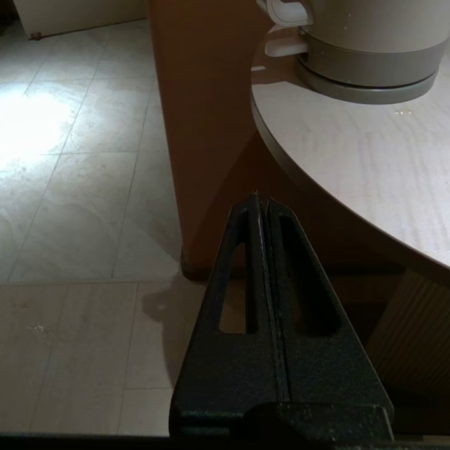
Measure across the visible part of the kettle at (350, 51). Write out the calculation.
True size ≈ 15.5 cm
Edge pixels: (265, 51), (443, 51)
Size in pixels = 443 − 265 = 178 px
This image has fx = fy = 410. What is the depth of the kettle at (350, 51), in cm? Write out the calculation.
Depth = focal length × true size ÷ size in pixels = 410 × 15.5 ÷ 178 = 35.7 cm
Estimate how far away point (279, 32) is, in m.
0.389
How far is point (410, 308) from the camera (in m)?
0.685
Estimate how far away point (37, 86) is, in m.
1.745
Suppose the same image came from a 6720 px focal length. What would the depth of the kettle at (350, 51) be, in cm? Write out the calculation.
Depth = focal length × true size ÷ size in pixels = 6720 × 15.5 ÷ 178 = 585.2 cm
